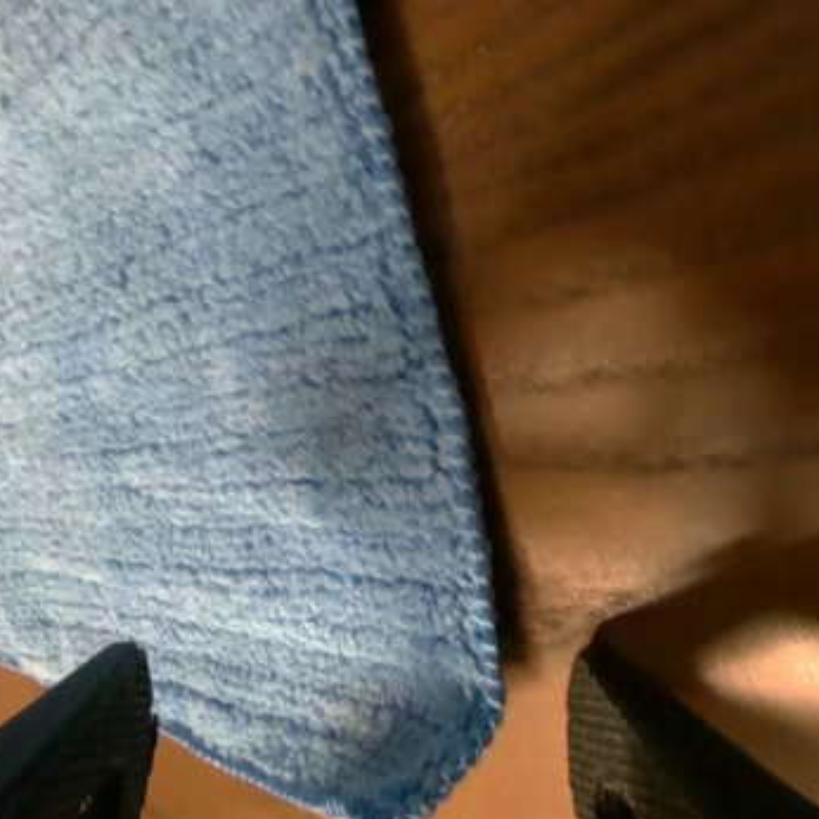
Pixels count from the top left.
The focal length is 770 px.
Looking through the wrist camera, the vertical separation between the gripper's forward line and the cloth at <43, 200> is 0.053 m up.
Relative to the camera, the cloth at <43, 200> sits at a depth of 0.119 m.
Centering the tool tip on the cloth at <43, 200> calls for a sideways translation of 0.048 m to the left.
